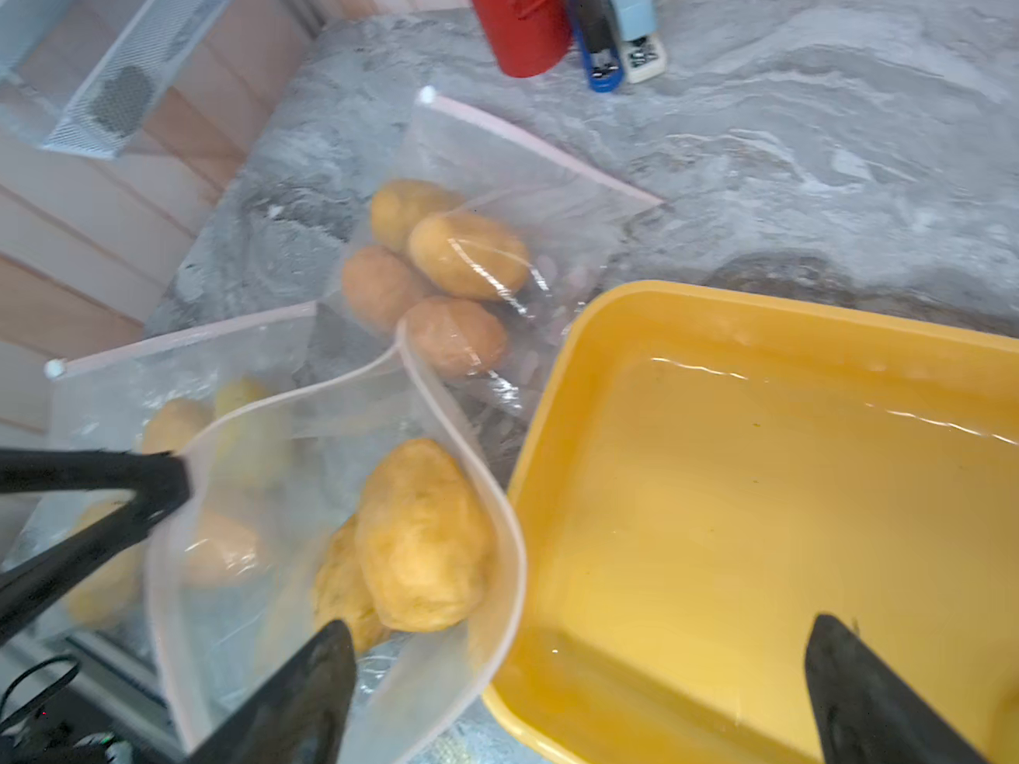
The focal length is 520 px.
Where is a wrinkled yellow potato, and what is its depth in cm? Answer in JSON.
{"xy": [405, 201], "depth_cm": 42.6}
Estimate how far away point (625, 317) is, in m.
0.36
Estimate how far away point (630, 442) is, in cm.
37.0
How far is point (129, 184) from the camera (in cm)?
61.1
